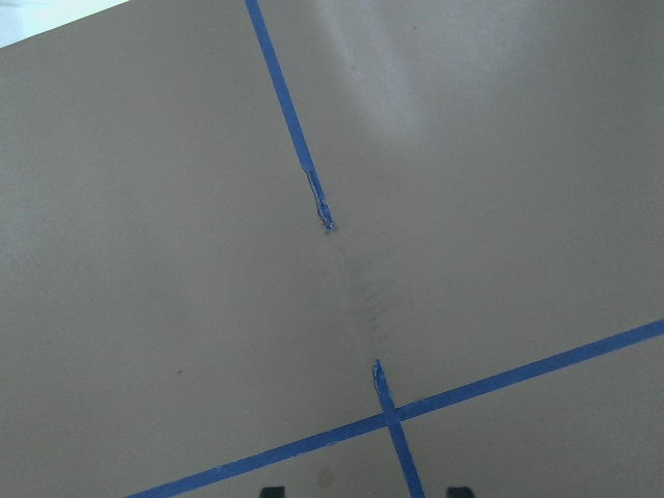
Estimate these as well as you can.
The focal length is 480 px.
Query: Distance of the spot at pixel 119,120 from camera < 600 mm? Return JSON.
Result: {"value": true}
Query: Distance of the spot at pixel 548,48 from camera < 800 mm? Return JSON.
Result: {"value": true}
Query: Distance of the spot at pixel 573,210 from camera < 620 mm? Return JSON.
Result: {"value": true}
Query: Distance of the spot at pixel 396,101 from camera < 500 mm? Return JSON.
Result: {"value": true}
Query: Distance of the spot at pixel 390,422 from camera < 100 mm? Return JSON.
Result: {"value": false}
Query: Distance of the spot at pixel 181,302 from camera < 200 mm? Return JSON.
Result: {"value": false}
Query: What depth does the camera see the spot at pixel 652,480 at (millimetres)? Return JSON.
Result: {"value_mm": 332}
